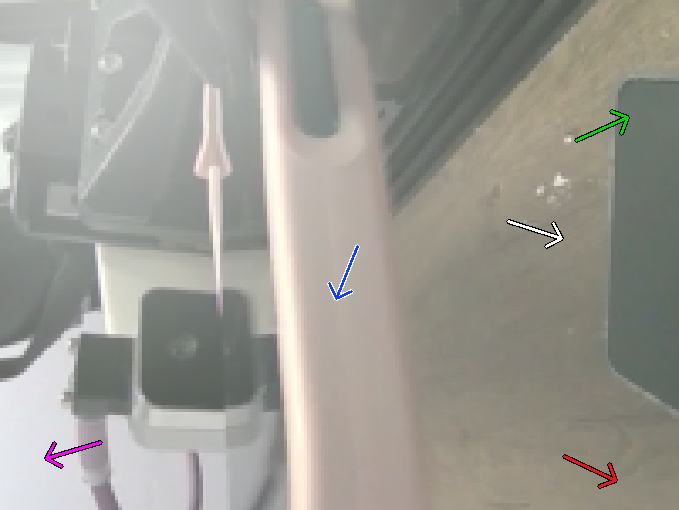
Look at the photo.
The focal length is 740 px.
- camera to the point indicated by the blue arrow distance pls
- 2.8 inches
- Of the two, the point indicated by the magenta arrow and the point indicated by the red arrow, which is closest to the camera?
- the point indicated by the red arrow
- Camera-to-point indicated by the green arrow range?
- 13.5 inches
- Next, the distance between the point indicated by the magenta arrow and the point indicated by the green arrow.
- 24.2 inches
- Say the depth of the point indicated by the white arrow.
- 16.6 inches
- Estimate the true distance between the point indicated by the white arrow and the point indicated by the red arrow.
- 5.5 inches
